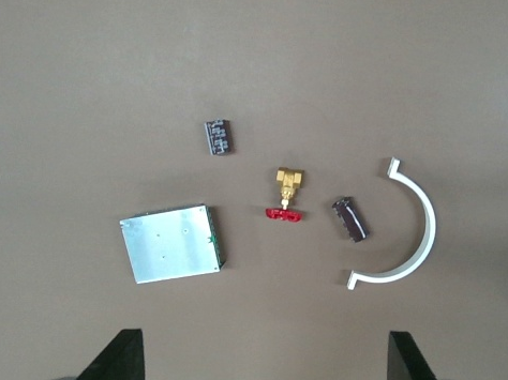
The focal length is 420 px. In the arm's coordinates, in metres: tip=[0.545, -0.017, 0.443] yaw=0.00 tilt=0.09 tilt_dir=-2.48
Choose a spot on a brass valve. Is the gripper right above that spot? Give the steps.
Brass valve: pixel (287, 193)
Spot straight below the gripper: (306, 195)
Gap right in the image: about -0.025 m
Gap up in the image: about 0.007 m
Image right, in the arm's axes = (cos(yaw), sin(yaw)) = (cos(0.00), sin(0.00)) = (1.000, 0.000)
Image up, in the arm's axes = (-sin(yaw), cos(yaw)) = (0.000, 1.000)
Move = gap right * image right + gap up * image up = -0.025 * (1.000, 0.000) + 0.007 * (0.000, 1.000) = (-0.025, 0.007) m
Goal = tip + move = (0.545, -0.017) + (-0.025, 0.007) = (0.520, -0.010) m
Length of the move = sqrt((-0.025)^2 + 0.007^2) = 0.026 m
Lined up (within 0.02 m)? 0.026 >= 0.02, so no
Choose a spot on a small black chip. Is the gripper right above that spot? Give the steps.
Small black chip: pixel (220, 136)
Spot straight below the gripper: (306, 195)
Gap right in the image: about -0.118 m
Gap up in the image: about 0.087 m
Image right, in the arm's axes = (cos(yaw), sin(yaw)) = (cos(0.00), sin(0.00)) = (1.000, 0.000)
Image up, in the arm's axes = (-sin(yaw), cos(yaw)) = (0.000, 1.000)
Move = gap right * image right + gap up * image up = -0.118 * (1.000, 0.000) + 0.087 * (0.000, 1.000) = (-0.118, 0.087) m
Goal = tip + move = (0.545, -0.017) + (-0.118, 0.087) = (0.427, 0.070) m
Length of the move = sqrt((-0.118)^2 + 0.087^2) = 0.147 m
Lined up (within 0.02 m)? 0.147 >= 0.02, so no
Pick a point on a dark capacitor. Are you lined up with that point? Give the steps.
Dark capacitor: pixel (348, 219)
Spot straight below the gripper: (306, 195)
Gap right in the image: about 0.060 m
Gap up in the image: about -0.032 m
Image right, in the arm's axes = (cos(yaw), sin(yaw)) = (cos(0.00), sin(0.00)) = (1.000, 0.000)
Image up, in the arm's axes = (-sin(yaw), cos(yaw)) = (0.000, 1.000)
Move = gap right * image right + gap up * image up = 0.060 * (1.000, 0.000) + (-0.032) * (0.000, 1.000) = (0.060, -0.032) m
Goal = tip + move = (0.545, -0.017) + (0.060, -0.032) = (0.605, -0.049) m
Length of the move = sqrt(0.060^2 + (-0.032)^2) = 0.068 m
Lined up (within 0.02 m)? 0.068 >= 0.02, so no
